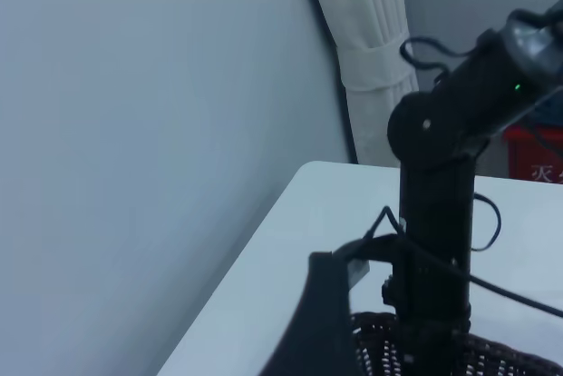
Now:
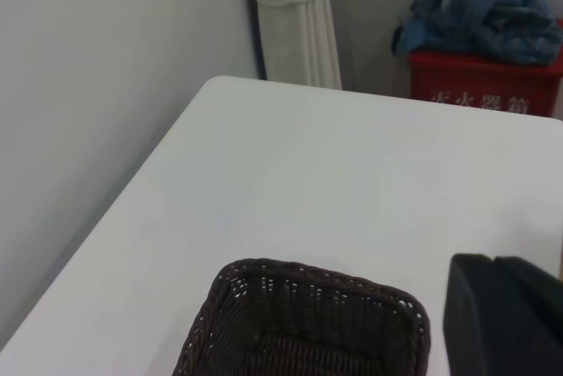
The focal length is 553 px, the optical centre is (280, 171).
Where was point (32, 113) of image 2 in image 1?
[142, 206]
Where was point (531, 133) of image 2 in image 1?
out of view
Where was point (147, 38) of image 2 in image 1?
[244, 130]
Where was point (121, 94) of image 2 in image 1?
[221, 183]
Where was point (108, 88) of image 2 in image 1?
[209, 179]
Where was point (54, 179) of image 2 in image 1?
[161, 267]
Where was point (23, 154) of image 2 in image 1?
[134, 245]
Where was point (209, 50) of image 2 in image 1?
[301, 136]
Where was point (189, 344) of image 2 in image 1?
out of view
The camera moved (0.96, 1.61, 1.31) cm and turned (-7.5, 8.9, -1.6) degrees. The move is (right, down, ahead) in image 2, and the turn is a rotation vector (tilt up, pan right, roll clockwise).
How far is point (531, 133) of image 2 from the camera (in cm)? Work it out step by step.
In image 1: out of view, so can't triangulate
Depth by eye ≈ 72.2 cm
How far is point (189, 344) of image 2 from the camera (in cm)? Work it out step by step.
In image 1: out of view, so can't triangulate
Depth by eye ≈ 49.6 cm
